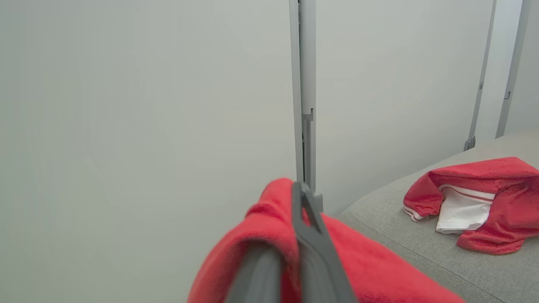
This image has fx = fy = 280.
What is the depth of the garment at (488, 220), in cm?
42.0
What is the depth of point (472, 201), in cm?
42.5
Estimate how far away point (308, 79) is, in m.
0.718
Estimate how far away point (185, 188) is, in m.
0.594
